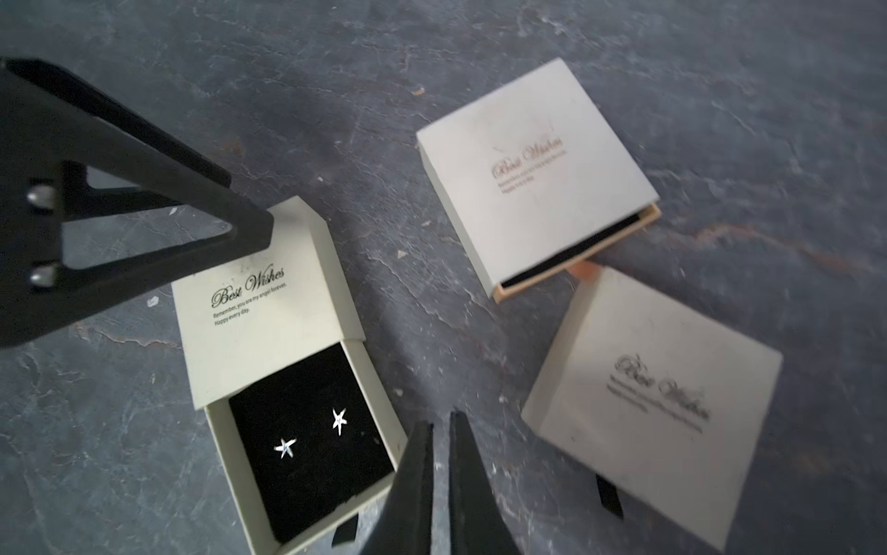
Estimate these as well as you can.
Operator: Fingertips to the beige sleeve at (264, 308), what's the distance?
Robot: 11.4 cm
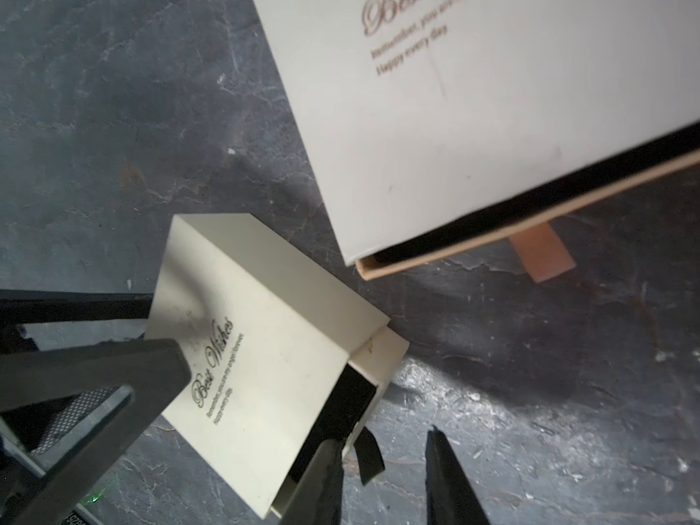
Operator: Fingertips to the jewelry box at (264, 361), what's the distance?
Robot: 5.0 cm
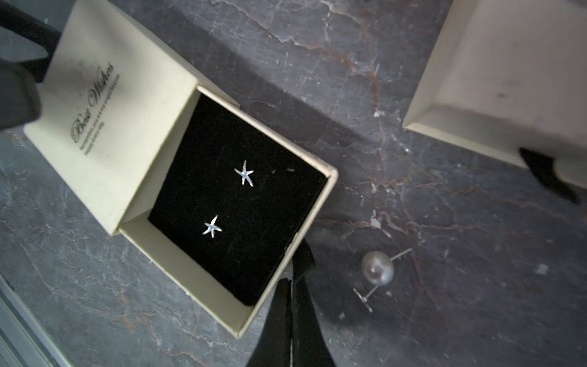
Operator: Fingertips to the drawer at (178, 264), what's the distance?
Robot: 6.4 cm
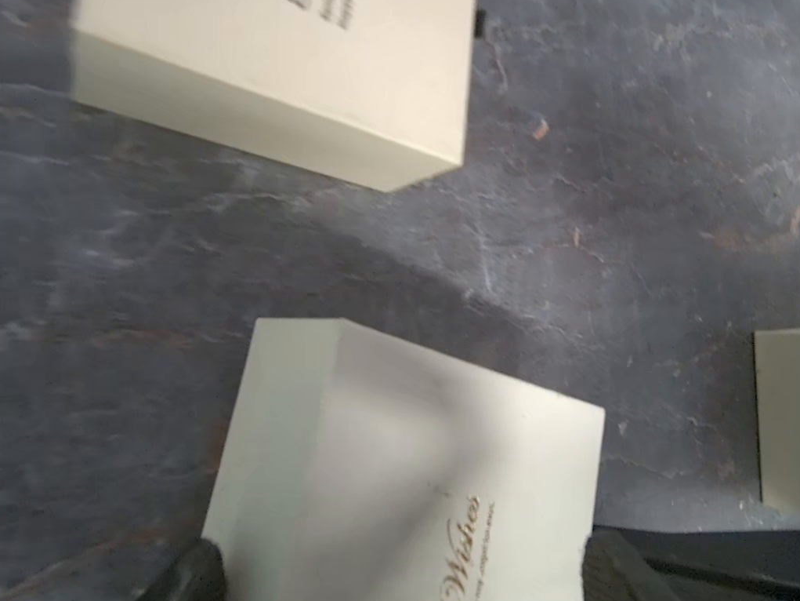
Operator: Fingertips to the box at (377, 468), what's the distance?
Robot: 1.7 cm
